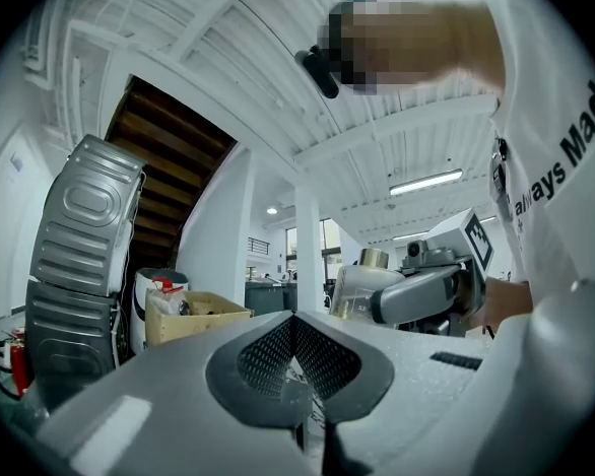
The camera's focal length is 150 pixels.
**Question:** Which is closer to where the photo was taken from, the spot at pixel column 342, row 166 or the point at column 356, row 288?
**Answer:** I'd say the point at column 356, row 288.

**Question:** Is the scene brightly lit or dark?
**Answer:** Brightly lit

**Question:** For this image, determine the depth of the spot at pixel column 398, row 191.
**Answer:** Approximately 2.02 m.

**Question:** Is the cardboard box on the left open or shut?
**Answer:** The cardboard box is open, with things visible inside it.

**Question:** Estimate how far the spot at pixel column 238, row 213 lies from the point at column 356, row 288 in the physical scene.
**Answer:** Just about 1.36 m.

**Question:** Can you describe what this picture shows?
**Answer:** A wide-angle view shows a gripper's dark textured jaws in a white room with a wooden staircase, stacked grey metallic panels, a cardboard box, a clear container with a gold-coloured lid, and a person in a white shirt whose head is pixelated.

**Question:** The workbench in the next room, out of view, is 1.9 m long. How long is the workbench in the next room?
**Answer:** The workbench in the next room is 1.9 m long.

